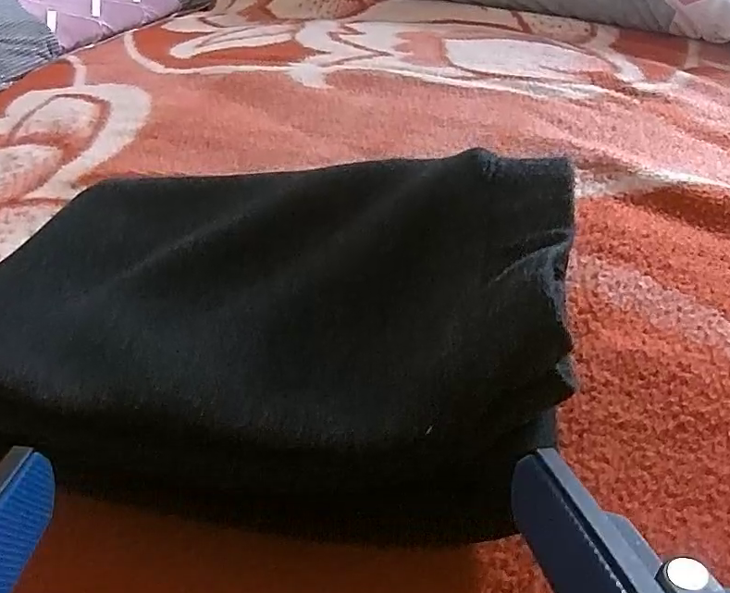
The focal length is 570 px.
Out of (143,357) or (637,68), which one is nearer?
(143,357)

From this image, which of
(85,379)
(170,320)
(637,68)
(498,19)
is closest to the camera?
(85,379)

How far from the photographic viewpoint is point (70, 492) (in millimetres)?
183

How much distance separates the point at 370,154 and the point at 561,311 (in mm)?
298

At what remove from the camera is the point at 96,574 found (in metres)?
0.158

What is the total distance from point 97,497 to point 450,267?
14.6cm

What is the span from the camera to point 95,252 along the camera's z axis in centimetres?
21.8

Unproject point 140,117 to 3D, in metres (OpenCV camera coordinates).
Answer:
(-0.212, -0.173, 0.503)

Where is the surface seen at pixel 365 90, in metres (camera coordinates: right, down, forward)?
(0.005, -0.195, 0.521)

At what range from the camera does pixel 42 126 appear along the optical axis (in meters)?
0.531

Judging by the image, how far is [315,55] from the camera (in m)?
0.641

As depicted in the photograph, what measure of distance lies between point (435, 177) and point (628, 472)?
127 mm

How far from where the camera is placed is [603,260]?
0.291 meters

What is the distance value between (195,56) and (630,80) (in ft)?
1.769

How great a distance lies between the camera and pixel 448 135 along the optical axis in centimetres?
43.2

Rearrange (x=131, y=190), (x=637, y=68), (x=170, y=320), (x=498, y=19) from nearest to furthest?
(x=170, y=320)
(x=131, y=190)
(x=637, y=68)
(x=498, y=19)

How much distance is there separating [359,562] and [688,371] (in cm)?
16.2

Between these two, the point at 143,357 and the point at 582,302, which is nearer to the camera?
the point at 143,357

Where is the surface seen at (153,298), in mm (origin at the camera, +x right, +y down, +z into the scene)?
(-75, 1, 194)

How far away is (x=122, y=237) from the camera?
8.85 inches

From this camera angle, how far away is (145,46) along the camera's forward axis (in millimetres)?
802

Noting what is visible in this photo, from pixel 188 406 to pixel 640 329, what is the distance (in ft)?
0.665

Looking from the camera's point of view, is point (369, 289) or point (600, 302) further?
point (600, 302)
